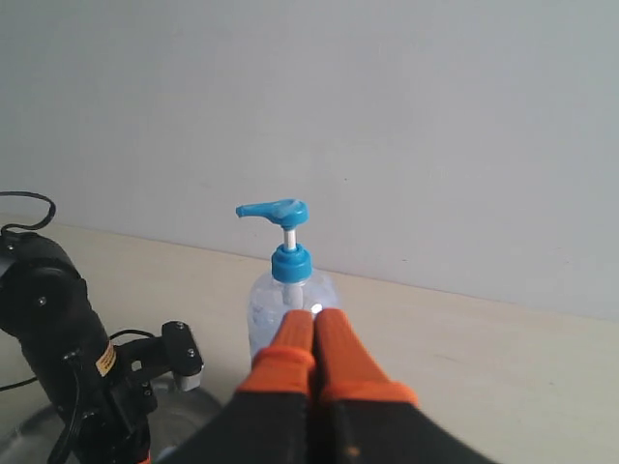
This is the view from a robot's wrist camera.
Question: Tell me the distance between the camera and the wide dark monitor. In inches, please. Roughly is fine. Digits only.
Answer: not in view

Question: Find the blue bottle. Give the pixel, then the depth in inches.
Answer: <285, 281>, 16 inches

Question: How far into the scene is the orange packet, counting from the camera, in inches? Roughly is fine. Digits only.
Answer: not in this picture

